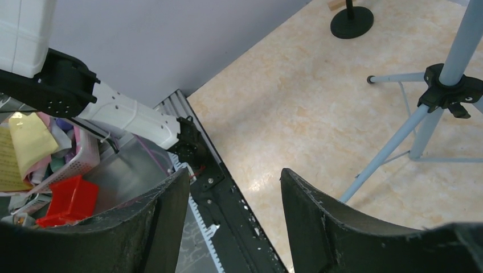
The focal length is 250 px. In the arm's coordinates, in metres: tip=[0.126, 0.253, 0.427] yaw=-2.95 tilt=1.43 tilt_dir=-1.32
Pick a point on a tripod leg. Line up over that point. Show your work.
Tripod leg: at (420, 113)
Going straight down, the gripper lands at: (317, 251)
Offset right in the image ≈ 0.170 m
Offset up in the image ≈ 0.119 m
Image right, in the arm's axes = (cos(yaw), sin(yaw)) = (cos(-2.95), sin(-2.95)) = (-0.982, -0.190)
Image up, in the arm's axes = (-sin(yaw), cos(yaw)) = (0.190, -0.982)
Move = offset right × image right + offset up × image up = 0.170 × (-0.982, -0.190) + 0.119 × (0.190, -0.982) = (-0.144, -0.149) m
New position = tip + move = (0.126, 0.253) + (-0.144, -0.149) = (-0.018, 0.104) m
Length of the move = √((-0.144)² + (-0.149)²) = 0.207 m
Lined up to begin with (within 0.02 m)? 0.207 ≥ 0.02, so no
